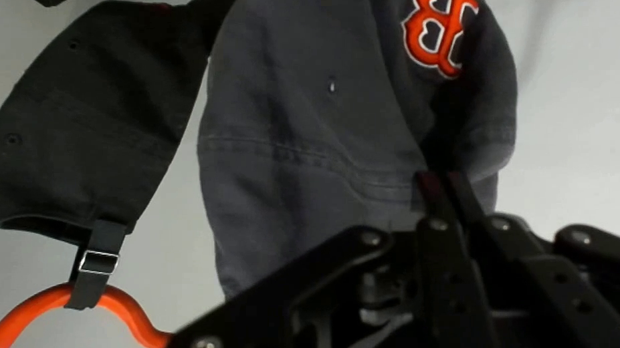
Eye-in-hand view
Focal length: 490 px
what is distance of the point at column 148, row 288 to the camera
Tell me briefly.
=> Close to 941 mm.
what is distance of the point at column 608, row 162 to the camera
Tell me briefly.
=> Close to 557 mm.
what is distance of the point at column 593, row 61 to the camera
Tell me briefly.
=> Close to 606 mm.
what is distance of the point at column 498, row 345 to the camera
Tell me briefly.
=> Close to 76 mm.
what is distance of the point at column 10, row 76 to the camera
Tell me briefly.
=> Close to 1439 mm.
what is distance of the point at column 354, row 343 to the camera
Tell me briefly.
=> Close to 119 mm.
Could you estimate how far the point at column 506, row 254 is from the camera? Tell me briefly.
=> Roughly 111 mm.
